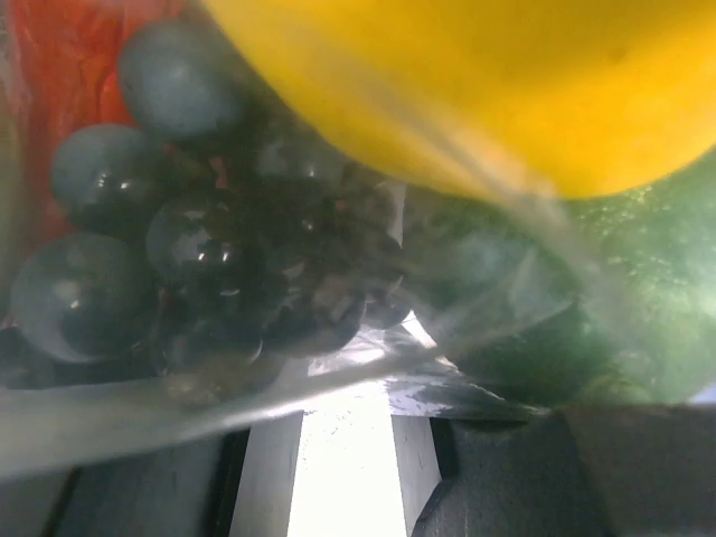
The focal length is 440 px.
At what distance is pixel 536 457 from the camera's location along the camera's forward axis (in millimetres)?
38

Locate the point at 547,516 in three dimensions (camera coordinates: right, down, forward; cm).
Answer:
(1.7, 2.1, 3.7)

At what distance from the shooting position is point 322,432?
0.184 metres

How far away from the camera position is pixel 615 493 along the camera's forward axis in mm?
29

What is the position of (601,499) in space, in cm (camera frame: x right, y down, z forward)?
(1.7, 1.6, 3.0)

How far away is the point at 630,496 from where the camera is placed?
2.9cm

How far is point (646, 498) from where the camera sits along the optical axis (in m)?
0.029

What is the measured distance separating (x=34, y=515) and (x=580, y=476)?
38mm

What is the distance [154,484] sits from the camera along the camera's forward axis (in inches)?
1.65

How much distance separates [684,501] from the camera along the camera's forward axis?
29mm

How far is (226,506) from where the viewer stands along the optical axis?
63 mm

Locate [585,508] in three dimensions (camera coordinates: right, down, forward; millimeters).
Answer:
(17, 17, 31)

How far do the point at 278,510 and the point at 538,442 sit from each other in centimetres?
7.3

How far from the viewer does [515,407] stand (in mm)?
74

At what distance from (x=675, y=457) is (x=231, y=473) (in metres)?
0.050
